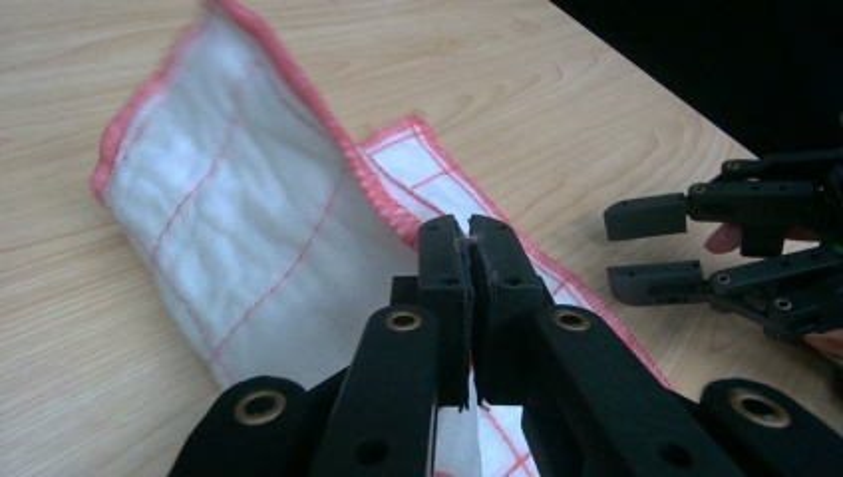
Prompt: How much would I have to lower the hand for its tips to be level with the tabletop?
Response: I'd estimate 8.6 cm.

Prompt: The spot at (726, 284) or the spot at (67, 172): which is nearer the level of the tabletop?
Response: The spot at (67, 172) is lower.

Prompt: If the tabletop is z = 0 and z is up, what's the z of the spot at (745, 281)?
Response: It's 6.1 cm up.

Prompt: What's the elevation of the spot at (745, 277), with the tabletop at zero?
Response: It's 6.1 cm up.

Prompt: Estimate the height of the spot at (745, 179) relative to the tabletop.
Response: Its height is 6.6 cm.

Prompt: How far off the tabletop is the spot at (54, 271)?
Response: Its height is 0.0 cm.

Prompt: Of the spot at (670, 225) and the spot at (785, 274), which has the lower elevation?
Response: It's the spot at (670, 225).

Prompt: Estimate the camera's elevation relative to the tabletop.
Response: The camera is at 17.4 cm.

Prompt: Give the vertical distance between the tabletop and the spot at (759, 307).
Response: It's 5.7 cm up.

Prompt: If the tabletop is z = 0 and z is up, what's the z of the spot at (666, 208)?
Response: Its height is 4.3 cm.

